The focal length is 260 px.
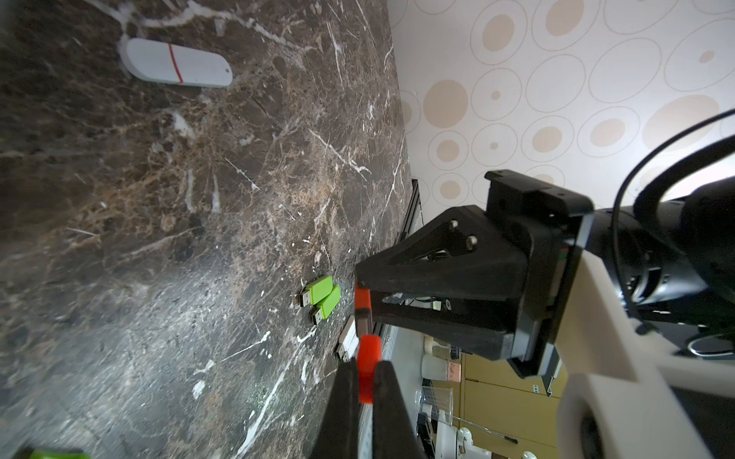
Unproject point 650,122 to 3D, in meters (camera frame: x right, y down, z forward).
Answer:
(0.593, -0.208, 0.532)

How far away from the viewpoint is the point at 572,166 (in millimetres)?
622

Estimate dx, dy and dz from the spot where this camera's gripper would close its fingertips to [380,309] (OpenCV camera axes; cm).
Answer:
(0.9, -0.9, 4.9)

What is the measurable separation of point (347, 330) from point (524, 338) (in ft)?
0.775

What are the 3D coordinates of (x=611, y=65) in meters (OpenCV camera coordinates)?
(0.484, -0.301, 0.502)

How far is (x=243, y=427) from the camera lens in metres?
0.189

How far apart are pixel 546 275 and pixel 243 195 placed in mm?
191

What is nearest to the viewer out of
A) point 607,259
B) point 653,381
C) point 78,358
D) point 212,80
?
point 653,381

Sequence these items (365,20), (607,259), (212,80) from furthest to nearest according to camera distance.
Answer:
(365,20)
(212,80)
(607,259)

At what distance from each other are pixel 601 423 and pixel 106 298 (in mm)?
190

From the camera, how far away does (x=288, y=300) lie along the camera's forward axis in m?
0.235

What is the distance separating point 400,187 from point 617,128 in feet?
1.570

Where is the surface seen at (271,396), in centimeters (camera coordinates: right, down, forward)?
(-7.7, 13.0, 21.5)

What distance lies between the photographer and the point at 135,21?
0.129 meters

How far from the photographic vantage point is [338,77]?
1.054 ft

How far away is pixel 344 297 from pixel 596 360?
27.0 cm

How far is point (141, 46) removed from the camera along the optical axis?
125 millimetres

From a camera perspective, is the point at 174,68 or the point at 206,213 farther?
the point at 206,213

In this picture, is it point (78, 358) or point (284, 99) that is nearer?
point (78, 358)

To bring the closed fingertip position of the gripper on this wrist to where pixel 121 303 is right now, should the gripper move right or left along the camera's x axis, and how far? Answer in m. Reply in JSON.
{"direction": "left", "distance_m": 0.117}

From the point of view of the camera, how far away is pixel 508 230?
0.424 ft

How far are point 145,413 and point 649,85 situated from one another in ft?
2.759

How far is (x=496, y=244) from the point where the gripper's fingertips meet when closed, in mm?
84

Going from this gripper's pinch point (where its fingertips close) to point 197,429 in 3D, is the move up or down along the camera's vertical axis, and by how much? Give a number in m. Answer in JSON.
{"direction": "down", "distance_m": 0.064}

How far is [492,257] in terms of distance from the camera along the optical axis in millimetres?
120

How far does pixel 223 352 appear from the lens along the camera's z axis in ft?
0.570

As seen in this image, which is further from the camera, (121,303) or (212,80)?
(212,80)
